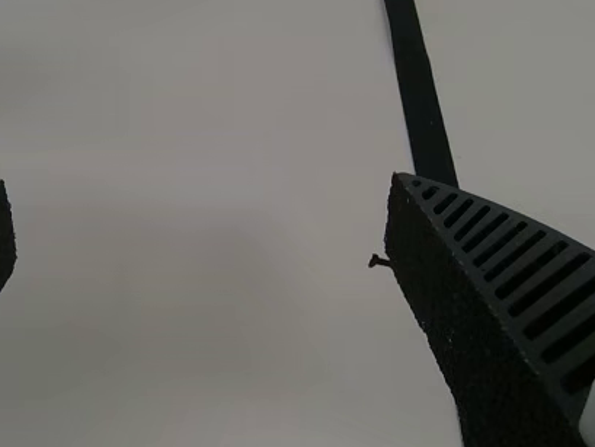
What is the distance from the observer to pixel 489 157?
0.365 m

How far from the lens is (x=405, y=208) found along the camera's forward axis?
0.118m

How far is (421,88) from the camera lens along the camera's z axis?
396mm

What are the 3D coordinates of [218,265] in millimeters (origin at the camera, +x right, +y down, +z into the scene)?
(-43, 23, 307)

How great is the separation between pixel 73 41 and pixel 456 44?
11.08 inches

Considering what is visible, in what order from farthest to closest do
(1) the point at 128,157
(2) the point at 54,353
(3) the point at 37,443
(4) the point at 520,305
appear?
(1) the point at 128,157 → (2) the point at 54,353 → (3) the point at 37,443 → (4) the point at 520,305

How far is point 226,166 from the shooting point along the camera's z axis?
345 millimetres

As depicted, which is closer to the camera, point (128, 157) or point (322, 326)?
point (322, 326)

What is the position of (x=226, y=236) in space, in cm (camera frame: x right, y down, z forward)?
(-4.0, 0.7, 31.7)

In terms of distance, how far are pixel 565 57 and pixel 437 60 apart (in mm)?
94

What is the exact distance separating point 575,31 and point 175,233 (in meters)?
0.340

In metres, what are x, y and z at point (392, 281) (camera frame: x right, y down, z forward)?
(0.049, 0.030, 0.311)

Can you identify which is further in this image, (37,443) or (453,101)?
(453,101)

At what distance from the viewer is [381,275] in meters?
0.312

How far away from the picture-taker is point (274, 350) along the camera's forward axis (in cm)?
28.3

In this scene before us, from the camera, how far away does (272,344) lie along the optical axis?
0.285m

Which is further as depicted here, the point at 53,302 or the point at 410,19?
the point at 410,19

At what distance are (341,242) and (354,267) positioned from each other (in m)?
0.017

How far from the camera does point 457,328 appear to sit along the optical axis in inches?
3.79

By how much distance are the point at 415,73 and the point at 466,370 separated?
1.117 feet

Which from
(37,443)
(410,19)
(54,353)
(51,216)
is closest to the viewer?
(37,443)

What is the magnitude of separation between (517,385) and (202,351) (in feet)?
0.715

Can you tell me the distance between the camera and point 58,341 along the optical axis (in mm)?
275
